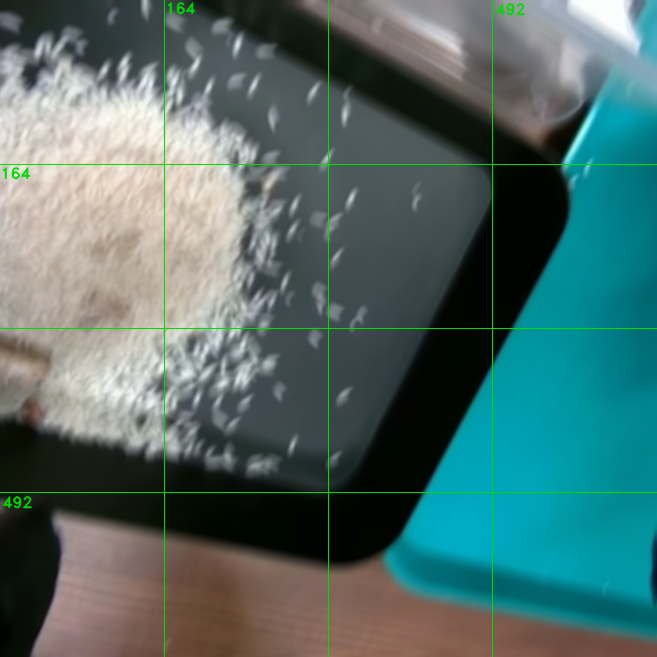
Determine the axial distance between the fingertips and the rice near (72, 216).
Approx. 14.3 centimetres

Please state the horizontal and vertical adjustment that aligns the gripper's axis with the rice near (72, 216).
Left by 10.2 centimetres, up by 0.6 centimetres

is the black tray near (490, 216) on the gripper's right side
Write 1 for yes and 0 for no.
1

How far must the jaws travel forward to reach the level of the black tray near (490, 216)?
Approx. 18.9 centimetres

